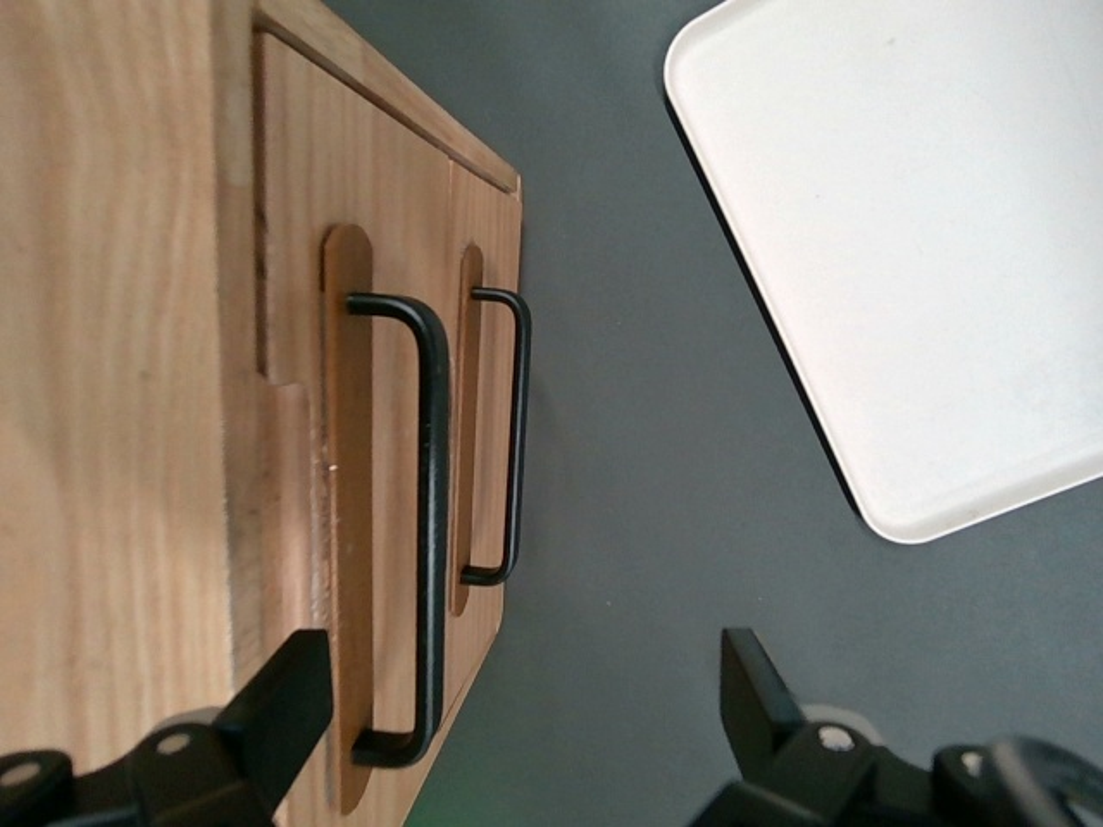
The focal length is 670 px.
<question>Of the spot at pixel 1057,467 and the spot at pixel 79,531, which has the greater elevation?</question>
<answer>the spot at pixel 79,531</answer>
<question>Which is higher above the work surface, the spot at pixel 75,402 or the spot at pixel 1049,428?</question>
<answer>the spot at pixel 75,402</answer>
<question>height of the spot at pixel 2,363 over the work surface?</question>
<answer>0.337 m</answer>
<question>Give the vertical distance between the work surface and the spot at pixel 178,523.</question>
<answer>0.338 m</answer>
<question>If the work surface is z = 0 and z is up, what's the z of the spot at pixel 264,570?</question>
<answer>0.324 m</answer>
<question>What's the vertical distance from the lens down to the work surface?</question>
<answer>0.480 m</answer>
